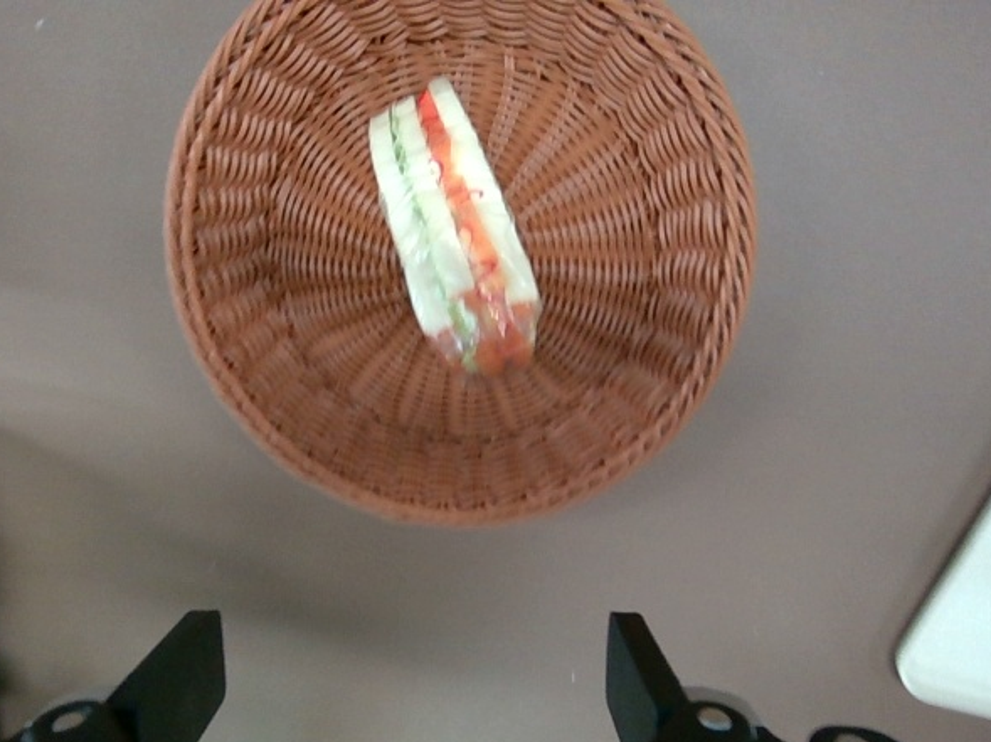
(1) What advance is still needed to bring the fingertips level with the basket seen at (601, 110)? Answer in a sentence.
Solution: Measured along the approach axis, the fingertips are short of the basket seen at (601, 110) by 0.204 m.
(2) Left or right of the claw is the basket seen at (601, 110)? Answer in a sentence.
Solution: Aligning the TCP with the basket seen at (601, 110) requires a shift to the right.
